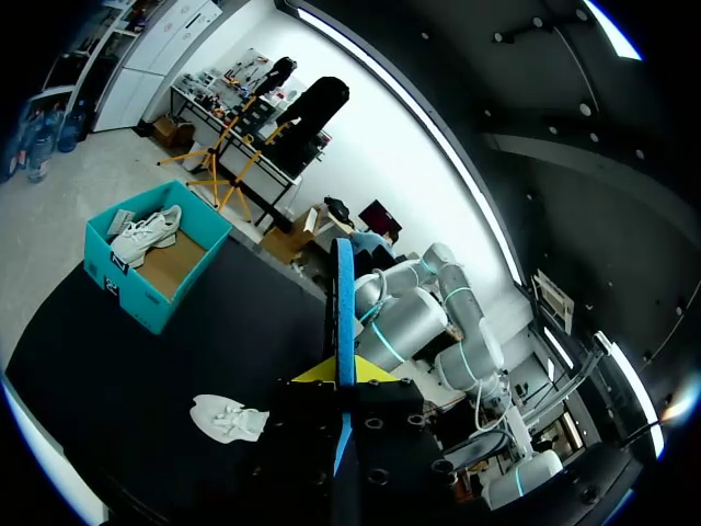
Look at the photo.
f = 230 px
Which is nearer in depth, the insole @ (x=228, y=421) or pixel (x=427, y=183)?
the insole @ (x=228, y=421)
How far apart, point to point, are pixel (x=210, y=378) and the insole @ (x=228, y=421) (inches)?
roughly 6.1 inches
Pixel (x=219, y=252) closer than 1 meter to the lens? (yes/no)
yes
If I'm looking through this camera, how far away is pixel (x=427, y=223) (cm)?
roughly 339.7 centimeters
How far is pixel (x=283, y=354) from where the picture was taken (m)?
roughly 0.714 meters
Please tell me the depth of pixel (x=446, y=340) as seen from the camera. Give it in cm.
roughly 392.7 centimeters
